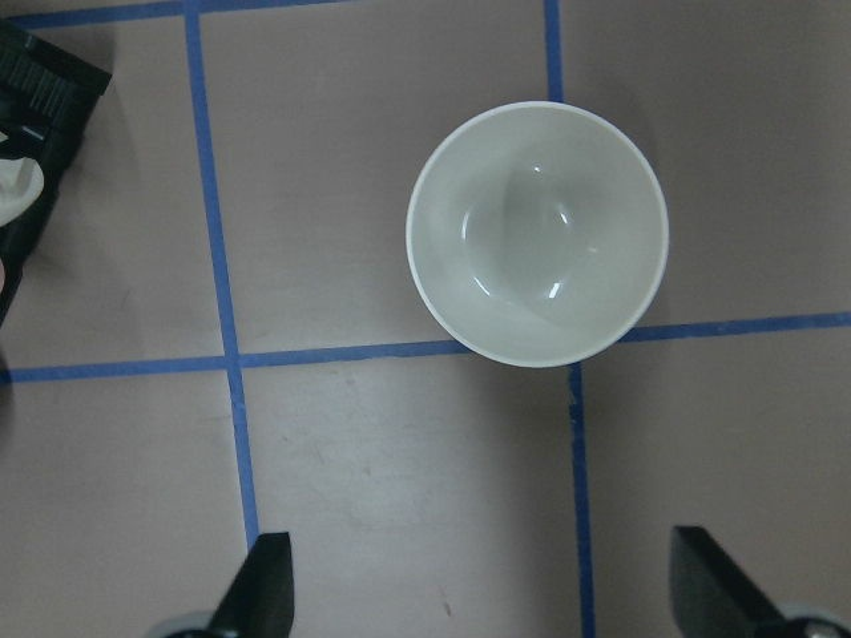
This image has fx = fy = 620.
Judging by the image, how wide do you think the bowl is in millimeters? 151
